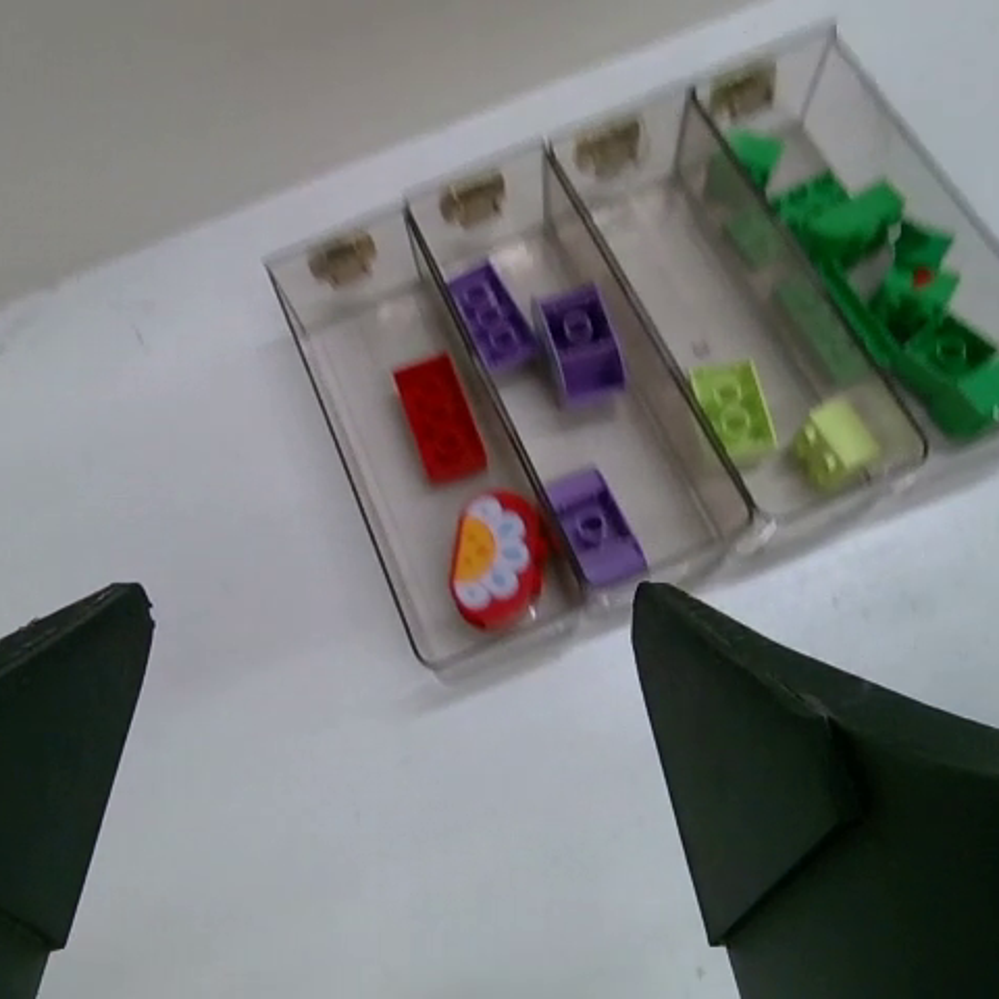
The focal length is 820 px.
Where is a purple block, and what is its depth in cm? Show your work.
Position in the image: (573, 323)
Opposite edges: (565, 293), (598, 399)
Apparent size = √((598 - 565)² + (399 - 293)²) = 111 px
Real size ≈ 5.6 cm
Depth = focal length × real size / apparent size = 820 × 5.6 / 111 = 41.4 cm
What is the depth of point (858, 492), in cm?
37.8
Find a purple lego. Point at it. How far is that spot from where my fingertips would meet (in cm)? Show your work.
Where the fingertips would meet: pixel (384, 600), depth ≈ 14.9 cm
Purple lego: pixel (610, 556), depth ≈ 38.6 cm
Ahead = object depth - fingertip depth = 38.6 - 14.9 = 23.7 cm
Right of the fingertips ≈ 9.8 cm
Down from the fingertips ≈ 0.5 cm
Total distance = √(ahead² + right² + down²) = √(23.7² + 9.8² + 0.5²) = 25.7 cm
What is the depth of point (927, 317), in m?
0.394
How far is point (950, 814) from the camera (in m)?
0.061
